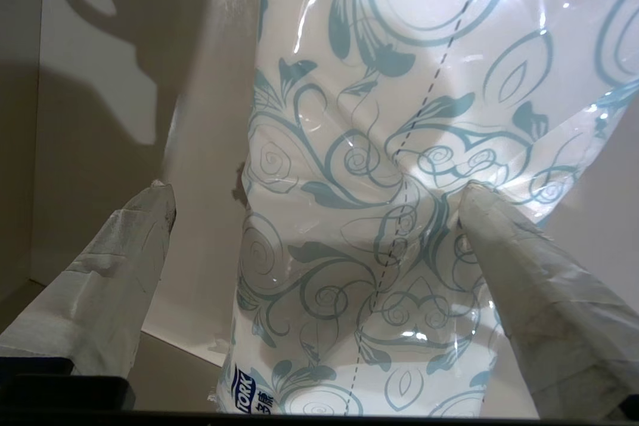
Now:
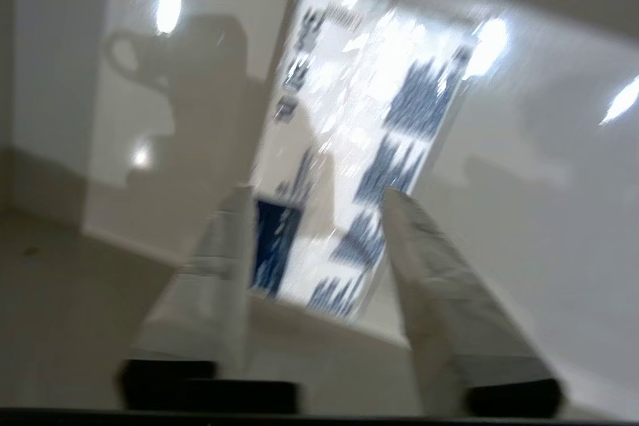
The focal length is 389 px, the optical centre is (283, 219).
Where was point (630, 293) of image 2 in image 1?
out of view
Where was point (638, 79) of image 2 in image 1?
out of view
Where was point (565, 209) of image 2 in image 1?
out of view
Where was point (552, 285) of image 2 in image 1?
out of view
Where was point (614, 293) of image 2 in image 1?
out of view
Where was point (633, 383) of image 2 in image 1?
out of view
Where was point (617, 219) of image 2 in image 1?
out of view
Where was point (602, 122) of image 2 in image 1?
out of view
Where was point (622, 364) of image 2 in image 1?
out of view
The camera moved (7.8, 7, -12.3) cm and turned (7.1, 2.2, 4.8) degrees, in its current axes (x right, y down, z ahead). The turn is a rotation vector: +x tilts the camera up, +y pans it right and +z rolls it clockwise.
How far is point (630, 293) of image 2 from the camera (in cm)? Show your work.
Same point in image 1: out of view, so can't triangulate
Estimated depth ≈ 28.9 cm
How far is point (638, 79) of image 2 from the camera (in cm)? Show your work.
Same point in image 1: out of view, so can't triangulate
Estimated depth ≈ 24.3 cm
